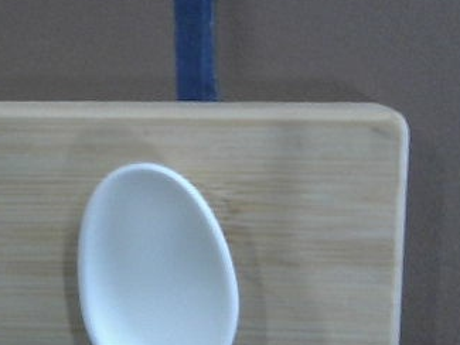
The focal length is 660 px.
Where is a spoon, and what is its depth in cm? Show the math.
Position in the image: (159, 296)
Opposite edges: (82, 313), (237, 313)
Span in pixels = 237 - 82 = 155 px
True span ≈ 3.3 cm
Distance = focal length × true span / span in pixels = 660 × 3.3 / 155 = 14.1 cm
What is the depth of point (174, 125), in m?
0.14
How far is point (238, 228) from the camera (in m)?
0.15
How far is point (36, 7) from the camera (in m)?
0.16
